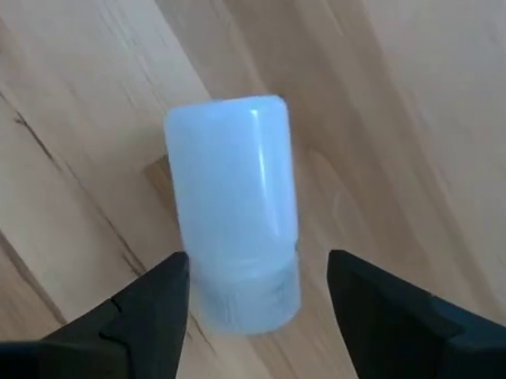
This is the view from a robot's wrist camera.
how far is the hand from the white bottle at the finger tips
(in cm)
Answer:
2.5 cm.
